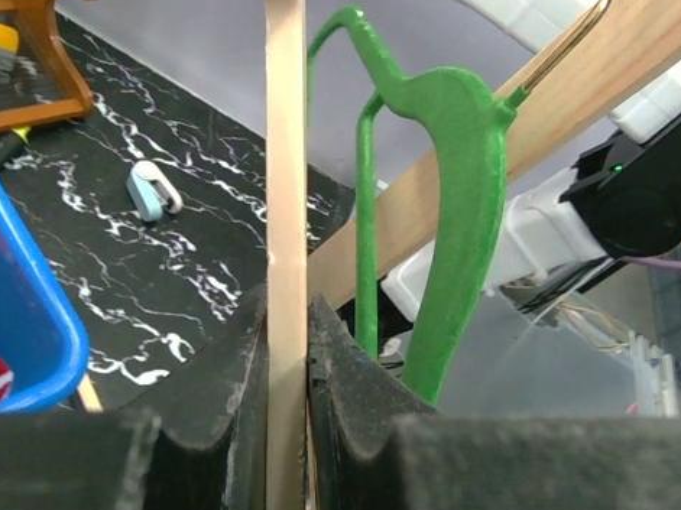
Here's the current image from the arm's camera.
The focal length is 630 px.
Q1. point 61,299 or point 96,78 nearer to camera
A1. point 61,299

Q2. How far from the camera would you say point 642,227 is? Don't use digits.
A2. four hundred thirty-four millimetres

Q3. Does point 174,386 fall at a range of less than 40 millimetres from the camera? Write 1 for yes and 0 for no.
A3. 0

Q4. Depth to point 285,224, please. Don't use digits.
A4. one hundred nine millimetres

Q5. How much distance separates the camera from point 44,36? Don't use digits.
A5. six hundred seventy-six millimetres

